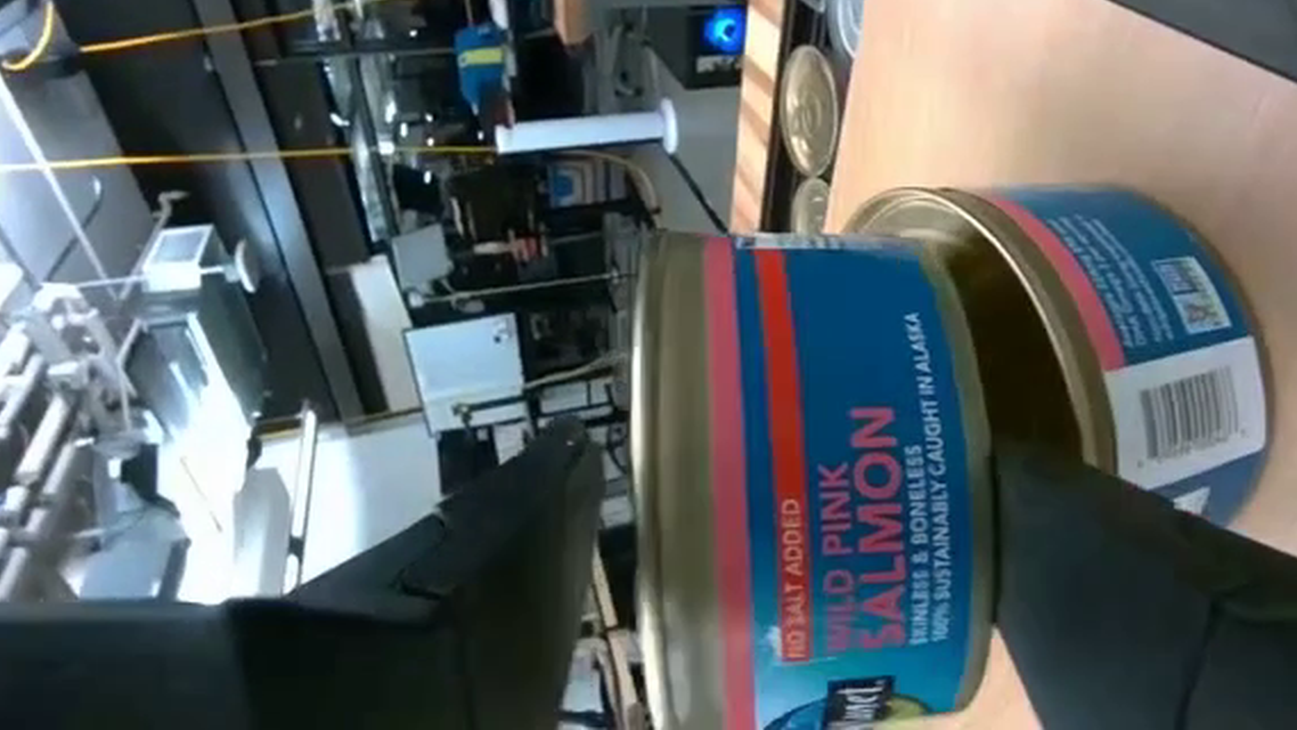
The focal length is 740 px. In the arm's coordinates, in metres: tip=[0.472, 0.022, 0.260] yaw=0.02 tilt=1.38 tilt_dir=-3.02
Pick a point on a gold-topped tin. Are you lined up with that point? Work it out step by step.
Gold-topped tin: at (1113, 320)
Going straight down, the gripper lands at: (1137, 411)
Offset right in the picture ≈ -0.006 m
Offset up in the picture ≈ 0.014 m
Picture right, in the arm's axes = (cos(yaw), sin(yaw)) = (cos(0.02), sin(0.02)) = (1.000, 0.020)
Picture up, in the arm's axes = (-sin(yaw), cos(yaw)) = (-0.020, 1.000)
Move = offset right × picture right + offset up × picture up = -0.006 × (1.000, 0.020) + 0.014 × (-0.020, 1.000) = (-0.006, 0.014) m
New position = tip + move = (0.472, 0.022) + (-0.006, 0.014) = (0.466, 0.036) m
Distance to move = √((-0.006)² + 0.014²) = 0.015 m
Lined up (within 0.02 m)? 0.015 < 0.02, so yes
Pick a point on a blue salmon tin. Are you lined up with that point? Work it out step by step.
Blue salmon tin: at (814, 489)
Going straight down, the gripper lands at: (1137, 411)
Offset right in the picture ≈ 0.019 m, after correcting for the viewing angle (in raw pixels, the point is left of the landing spot)
Offset up in the picture ≈ 0.009 m, after correcting for the viewing angle (in raw pixels, the point is below the landing spot)
Picture right, in the arm's axes = (cos(yaw), sin(yaw)) = (cos(0.02), sin(0.02)) = (1.000, 0.020)
Picture up, in the arm's axes = (-sin(yaw), cos(yaw)) = (-0.020, 1.000)
Move = offset right × picture right + offset up × picture up = 0.019 × (1.000, 0.020) + 0.009 × (-0.020, 1.000) = (0.019, 0.009) m
New position = tip + move = (0.472, 0.022) + (0.019, 0.009) = (0.491, 0.031) m
Distance to move = √(0.019² + 0.009²) = 0.021 m
Lined up (within 0.02 m)? 0.021 ≥ 0.02, so no
